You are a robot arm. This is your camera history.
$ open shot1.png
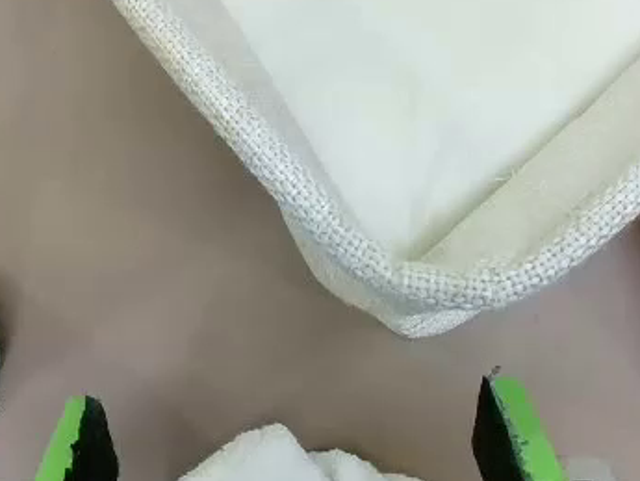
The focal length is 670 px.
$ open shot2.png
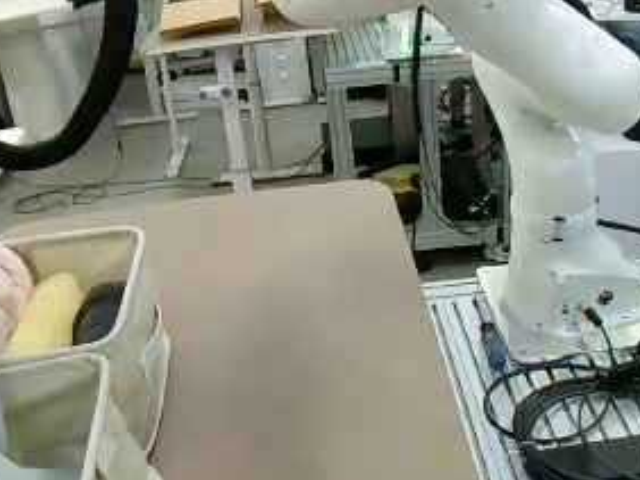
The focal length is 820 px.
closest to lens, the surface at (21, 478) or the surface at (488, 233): the surface at (21, 478)
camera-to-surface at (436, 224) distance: 282.0 cm
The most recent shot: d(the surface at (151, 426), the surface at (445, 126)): 248.0 cm
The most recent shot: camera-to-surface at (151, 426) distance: 74.0 cm
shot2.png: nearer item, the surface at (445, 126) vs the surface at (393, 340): the surface at (393, 340)
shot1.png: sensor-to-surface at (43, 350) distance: 25.3 cm
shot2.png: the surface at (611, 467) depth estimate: 82.5 cm
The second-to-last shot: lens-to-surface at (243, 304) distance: 24.9 cm
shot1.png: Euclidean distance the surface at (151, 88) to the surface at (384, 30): 9.5 cm
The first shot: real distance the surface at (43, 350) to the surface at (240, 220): 9.7 cm
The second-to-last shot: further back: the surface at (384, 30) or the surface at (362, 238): the surface at (384, 30)
